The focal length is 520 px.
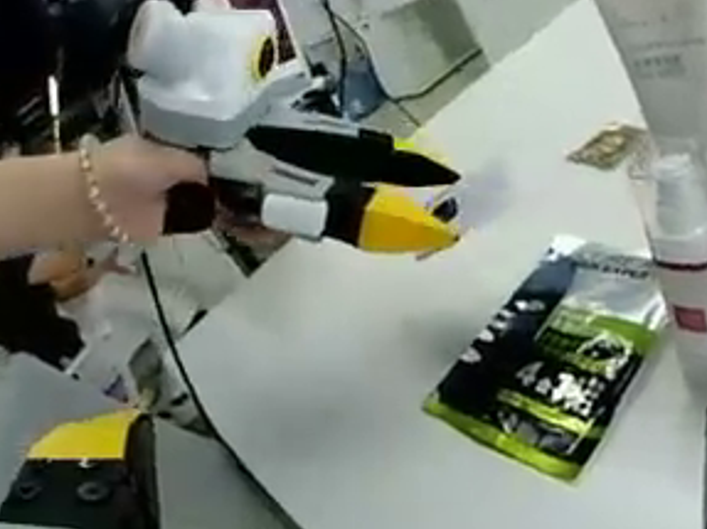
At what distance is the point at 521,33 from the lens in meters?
2.62

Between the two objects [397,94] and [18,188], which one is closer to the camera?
[18,188]

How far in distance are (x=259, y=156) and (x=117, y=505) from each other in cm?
22.1

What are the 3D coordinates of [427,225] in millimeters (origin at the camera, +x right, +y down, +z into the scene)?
(37, -20, 260)

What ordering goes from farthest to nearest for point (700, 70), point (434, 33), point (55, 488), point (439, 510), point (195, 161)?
point (434, 33), point (195, 161), point (439, 510), point (700, 70), point (55, 488)

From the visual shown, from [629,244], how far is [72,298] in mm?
1757

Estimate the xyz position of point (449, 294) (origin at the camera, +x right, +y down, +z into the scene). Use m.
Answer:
(0.072, 0.023, 0.388)

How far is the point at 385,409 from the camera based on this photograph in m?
0.33

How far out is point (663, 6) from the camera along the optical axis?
149 millimetres

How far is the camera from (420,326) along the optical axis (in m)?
0.38

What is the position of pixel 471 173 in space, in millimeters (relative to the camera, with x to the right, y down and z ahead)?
(125, -96, 537)

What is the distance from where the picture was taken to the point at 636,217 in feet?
1.07

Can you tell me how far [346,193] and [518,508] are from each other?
17.7 centimetres

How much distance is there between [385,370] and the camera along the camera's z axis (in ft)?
1.18

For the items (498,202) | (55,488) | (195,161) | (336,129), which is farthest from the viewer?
(498,202)

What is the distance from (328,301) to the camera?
48.4 centimetres

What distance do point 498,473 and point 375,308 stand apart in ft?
0.68

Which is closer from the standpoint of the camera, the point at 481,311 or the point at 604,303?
the point at 604,303

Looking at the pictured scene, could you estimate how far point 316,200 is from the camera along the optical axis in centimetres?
26.0

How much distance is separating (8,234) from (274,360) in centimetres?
24.7

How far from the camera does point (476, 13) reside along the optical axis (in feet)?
9.06

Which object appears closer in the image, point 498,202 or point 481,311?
point 481,311

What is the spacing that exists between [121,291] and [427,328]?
5.331ft
